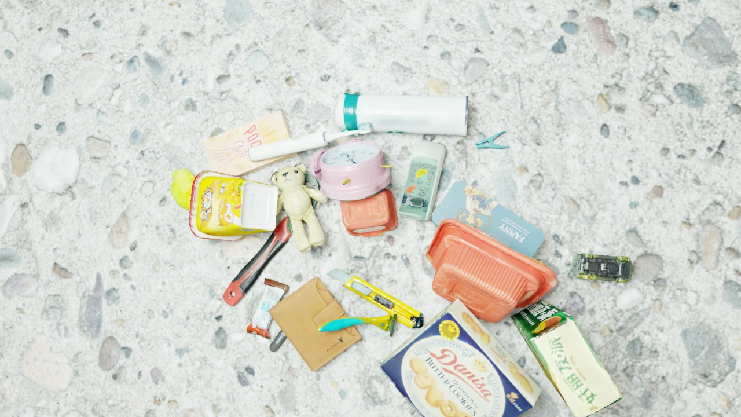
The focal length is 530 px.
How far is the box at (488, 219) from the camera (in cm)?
86.7
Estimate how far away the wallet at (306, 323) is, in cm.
90.2
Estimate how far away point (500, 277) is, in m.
0.771
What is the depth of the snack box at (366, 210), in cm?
89.0
